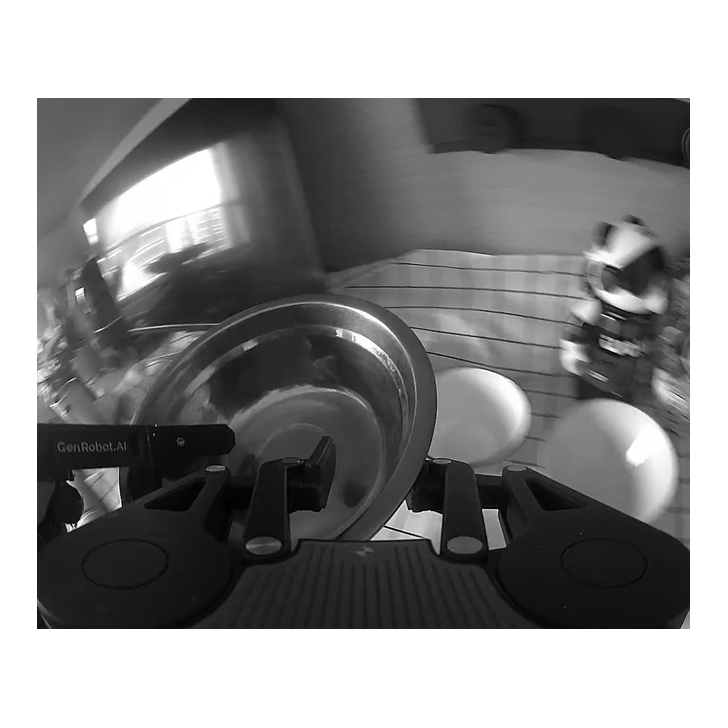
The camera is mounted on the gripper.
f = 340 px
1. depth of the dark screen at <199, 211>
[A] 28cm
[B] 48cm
[B] 48cm
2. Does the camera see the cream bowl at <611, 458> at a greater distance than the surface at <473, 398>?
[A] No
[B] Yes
[A] No
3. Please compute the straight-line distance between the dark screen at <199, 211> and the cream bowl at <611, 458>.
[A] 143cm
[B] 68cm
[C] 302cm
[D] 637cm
[B] 68cm
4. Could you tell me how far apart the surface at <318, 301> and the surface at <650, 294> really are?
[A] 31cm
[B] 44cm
[A] 31cm
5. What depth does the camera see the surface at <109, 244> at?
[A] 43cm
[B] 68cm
[B] 68cm
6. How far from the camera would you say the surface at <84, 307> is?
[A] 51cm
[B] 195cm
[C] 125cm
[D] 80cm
[D] 80cm
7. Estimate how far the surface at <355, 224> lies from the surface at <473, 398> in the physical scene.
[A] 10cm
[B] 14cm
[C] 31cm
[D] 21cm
[C] 31cm
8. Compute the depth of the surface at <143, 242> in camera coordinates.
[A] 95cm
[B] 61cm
[B] 61cm
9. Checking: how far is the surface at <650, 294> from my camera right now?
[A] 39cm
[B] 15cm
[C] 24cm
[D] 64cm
[C] 24cm
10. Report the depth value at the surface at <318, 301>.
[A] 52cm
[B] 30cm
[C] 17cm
[C] 17cm
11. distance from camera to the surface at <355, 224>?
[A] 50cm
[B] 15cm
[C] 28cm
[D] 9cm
[A] 50cm
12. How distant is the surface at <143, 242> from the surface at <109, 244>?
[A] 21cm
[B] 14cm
[A] 21cm
